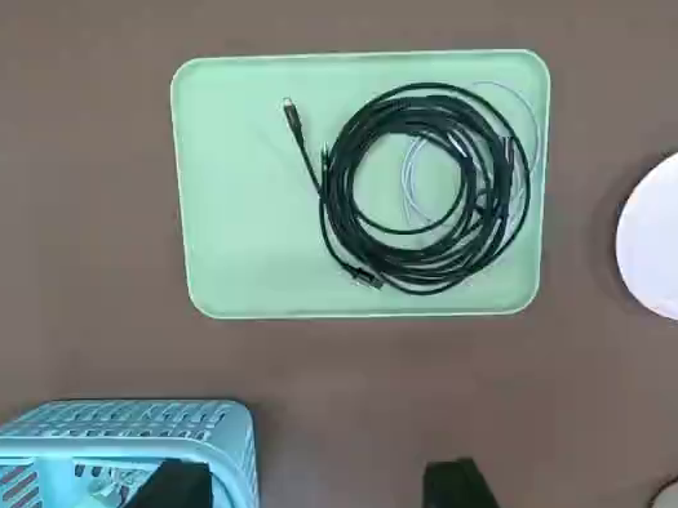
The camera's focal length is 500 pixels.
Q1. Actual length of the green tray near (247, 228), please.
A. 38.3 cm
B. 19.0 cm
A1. A.

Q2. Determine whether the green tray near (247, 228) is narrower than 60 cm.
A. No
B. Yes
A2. B.

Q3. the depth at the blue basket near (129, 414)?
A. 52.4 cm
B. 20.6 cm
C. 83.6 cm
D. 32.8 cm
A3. A.

